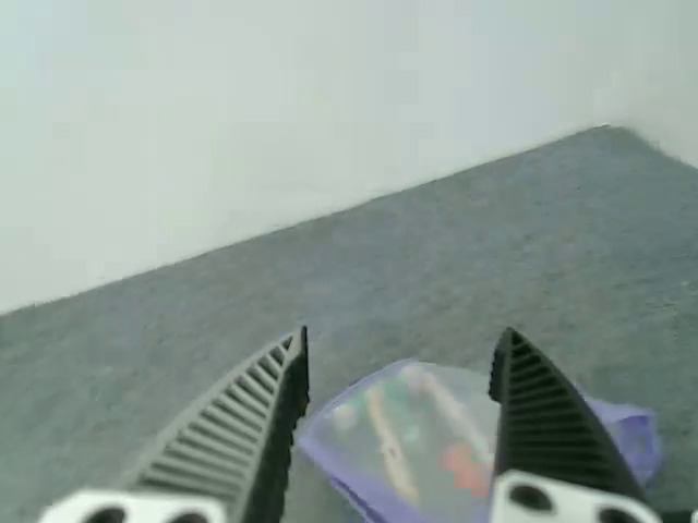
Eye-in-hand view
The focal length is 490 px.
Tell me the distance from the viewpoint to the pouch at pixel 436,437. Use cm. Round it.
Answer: Depth: 38cm.
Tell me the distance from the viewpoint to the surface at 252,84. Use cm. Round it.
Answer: Depth: 47cm.
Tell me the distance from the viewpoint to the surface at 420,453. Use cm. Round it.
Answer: Depth: 37cm.
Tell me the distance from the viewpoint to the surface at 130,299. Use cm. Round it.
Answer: Depth: 50cm.
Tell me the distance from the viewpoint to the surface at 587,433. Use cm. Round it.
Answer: Depth: 9cm.
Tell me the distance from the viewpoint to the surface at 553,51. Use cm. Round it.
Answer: Depth: 62cm.
